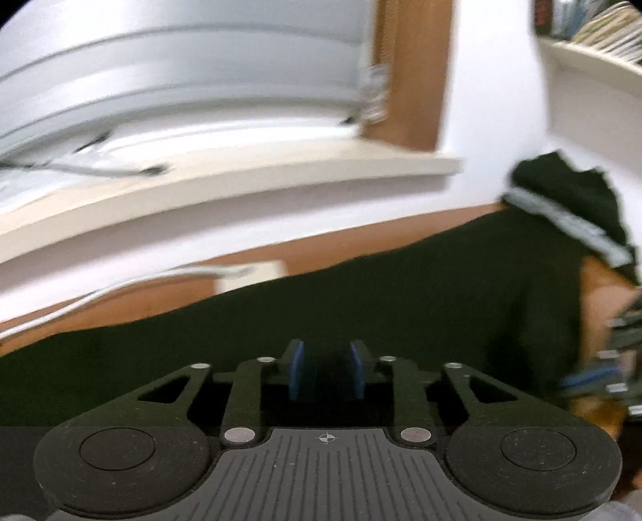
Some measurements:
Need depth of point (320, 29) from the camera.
30.8 centimeters
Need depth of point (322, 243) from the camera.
38.0 centimeters
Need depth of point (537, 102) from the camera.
54.4 centimeters
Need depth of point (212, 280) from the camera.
29.4 centimeters
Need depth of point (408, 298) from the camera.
27.4 centimeters
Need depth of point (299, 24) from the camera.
29.2 centimeters
